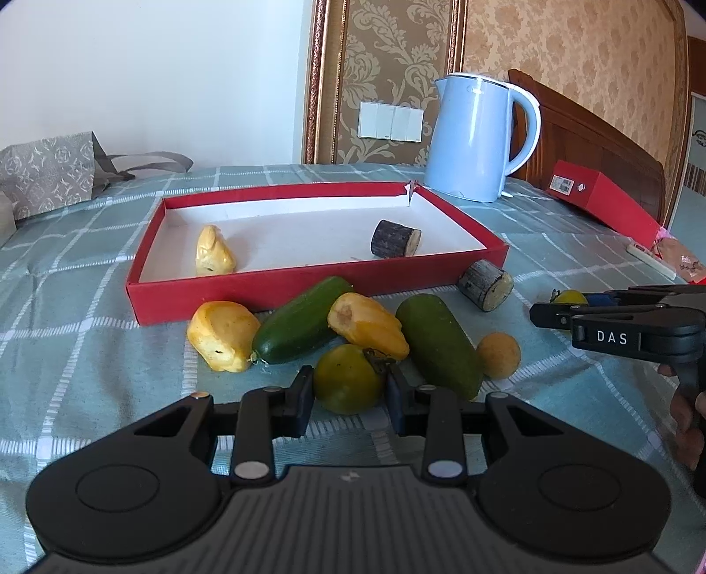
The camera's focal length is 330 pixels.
As far as I can tell, the point at (309, 293) is 19.8 cm from the camera.
The distance from the camera to the point at (113, 392) is 14.7 cm.
The vector from the point at (545, 148) to the point at (524, 281) has a length of 85.6 cm.
The point at (200, 441) sits 7.4 cm from the camera.
Measured from the camera, the point at (485, 201) is 55.5 cm away.
From the viewpoint of this photo, the point at (266, 86) is 67.2 cm away.
The distance of the point at (266, 86) from the point at (113, 392) is about 77.3 cm.
